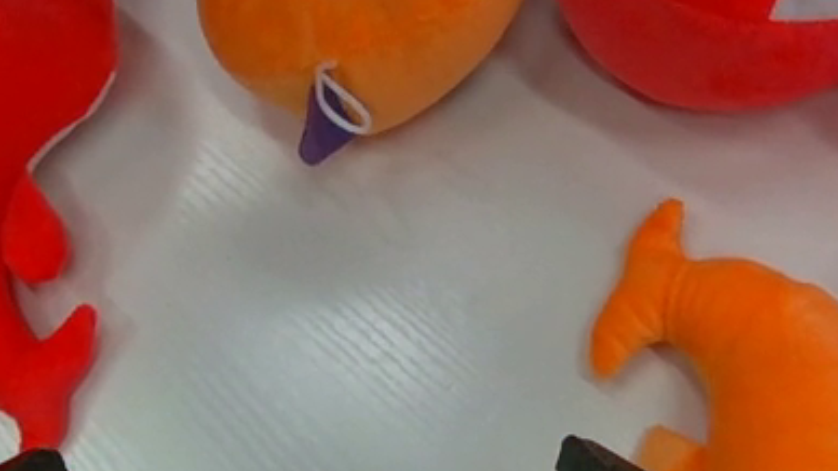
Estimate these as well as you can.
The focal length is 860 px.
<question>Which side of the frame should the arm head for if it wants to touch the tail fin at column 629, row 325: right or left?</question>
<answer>Right</answer>
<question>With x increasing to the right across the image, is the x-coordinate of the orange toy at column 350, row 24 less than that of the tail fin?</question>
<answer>Yes</answer>
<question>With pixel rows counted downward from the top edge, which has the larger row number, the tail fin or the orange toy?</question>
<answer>The tail fin</answer>
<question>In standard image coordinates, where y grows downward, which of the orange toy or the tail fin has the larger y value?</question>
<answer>The tail fin</answer>
